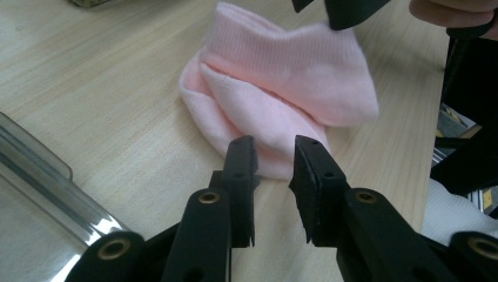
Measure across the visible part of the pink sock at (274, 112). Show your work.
True size ≈ 6.4 cm
Edge pixels: (262, 175), (292, 31)
Size in pixels = √((292 − 262)² + (175 − 31)²) = 147 px
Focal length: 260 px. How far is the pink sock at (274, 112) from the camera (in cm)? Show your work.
Depth = focal length × true size ÷ size in pixels = 260 × 6.4 ÷ 147 = 11.3 cm
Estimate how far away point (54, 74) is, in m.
0.119
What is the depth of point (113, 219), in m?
0.098
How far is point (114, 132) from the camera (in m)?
0.116
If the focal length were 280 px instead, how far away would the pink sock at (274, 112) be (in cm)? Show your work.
Depth = focal length × true size ÷ size in pixels = 280 × 6.4 ÷ 147 = 12.2 cm
